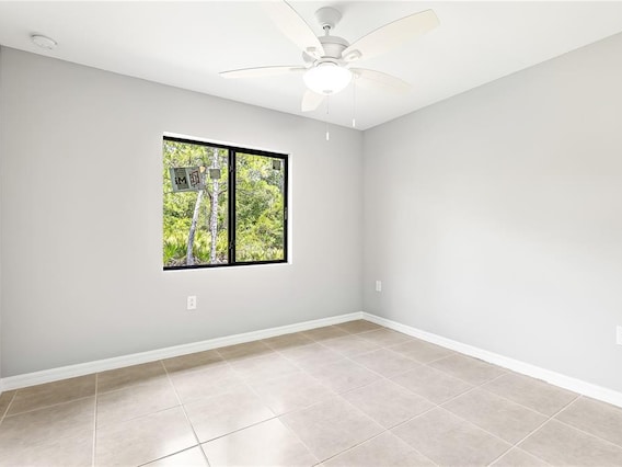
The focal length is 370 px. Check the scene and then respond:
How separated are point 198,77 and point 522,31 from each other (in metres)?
2.40

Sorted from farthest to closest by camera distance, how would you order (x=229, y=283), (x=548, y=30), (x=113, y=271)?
(x=229, y=283), (x=113, y=271), (x=548, y=30)

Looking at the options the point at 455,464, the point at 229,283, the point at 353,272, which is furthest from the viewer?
the point at 353,272

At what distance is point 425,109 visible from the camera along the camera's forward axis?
3.75 m

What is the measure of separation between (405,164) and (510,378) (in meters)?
2.22

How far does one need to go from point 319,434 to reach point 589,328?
1989 mm

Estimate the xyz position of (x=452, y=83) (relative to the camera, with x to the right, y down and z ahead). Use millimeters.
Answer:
(1214, -1279, 3197)

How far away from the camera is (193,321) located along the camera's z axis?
3410 mm

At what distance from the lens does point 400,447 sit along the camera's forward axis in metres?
2.02

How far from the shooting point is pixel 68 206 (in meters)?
2.86

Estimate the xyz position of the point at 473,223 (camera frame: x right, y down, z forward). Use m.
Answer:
(1.44, -0.09, 3.31)

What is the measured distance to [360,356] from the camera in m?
3.30

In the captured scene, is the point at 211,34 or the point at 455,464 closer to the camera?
the point at 455,464

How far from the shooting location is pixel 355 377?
9.43 ft

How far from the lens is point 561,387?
2.69 m

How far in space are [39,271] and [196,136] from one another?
1.63 meters

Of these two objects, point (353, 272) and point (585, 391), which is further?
point (353, 272)

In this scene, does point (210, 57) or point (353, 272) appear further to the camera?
point (353, 272)

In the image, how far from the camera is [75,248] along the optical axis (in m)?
2.89

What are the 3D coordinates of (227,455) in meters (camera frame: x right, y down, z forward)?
(-0.44, 1.16, 1.97)

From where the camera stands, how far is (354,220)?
4527 millimetres

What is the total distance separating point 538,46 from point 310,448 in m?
2.97

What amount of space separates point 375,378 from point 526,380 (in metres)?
1.13
